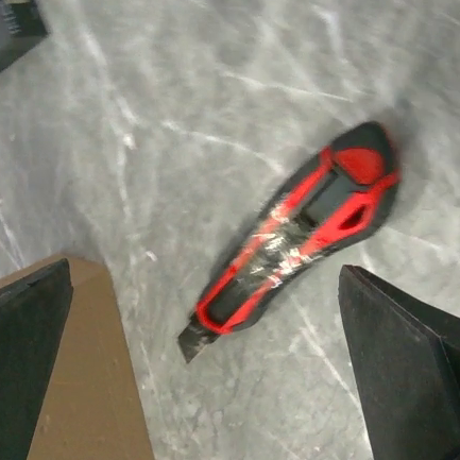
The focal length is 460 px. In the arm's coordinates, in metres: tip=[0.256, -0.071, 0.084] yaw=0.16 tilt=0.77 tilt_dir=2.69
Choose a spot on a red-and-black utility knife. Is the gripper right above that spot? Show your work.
Red-and-black utility knife: pixel (329, 206)
Going straight down, the gripper lands at: (303, 208)
Gap right in the image: about 0.011 m
Gap up in the image: about 0.003 m
Image right, in the arm's axes = (cos(yaw), sin(yaw)) = (cos(0.16), sin(0.16)) = (0.987, 0.159)
Image up, in the arm's axes = (-sin(yaw), cos(yaw)) = (-0.159, 0.987)
Move = gap right * image right + gap up * image up = 0.011 * (0.987, 0.159) + 0.003 * (-0.159, 0.987) = (0.010, 0.005) m
Goal = tip + move = (0.256, -0.071) + (0.010, 0.005) = (0.266, -0.066) m
Length of the move = sqrt(0.010^2 + 0.005^2) = 0.011 m
Lined up (within 0.02 m)? 0.011 < 0.02, so yes
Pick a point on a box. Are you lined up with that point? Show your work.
Box: pixel (91, 438)
Going straight down, the gripper lands at: (303, 208)
Gap right in the image: about -0.137 m
Gap up in the image: about -0.210 m
Image right, in the arm's axes = (cos(yaw), sin(yaw)) = (cos(0.16), sin(0.16)) = (0.987, 0.159)
Image up, in the arm's axes = (-sin(yaw), cos(yaw)) = (-0.159, 0.987)
Move = gap right * image right + gap up * image up = -0.137 * (0.987, 0.159) + (-0.210) * (-0.159, 0.987) = (-0.102, -0.229) m
Goal = tip + move = (0.256, -0.071) + (-0.102, -0.229) = (0.154, -0.300) m
Length of the move = sqrt((-0.102)^2 + (-0.229)^2) = 0.251 m
Lined up (within 0.02 m)? 0.251 >= 0.02, so no
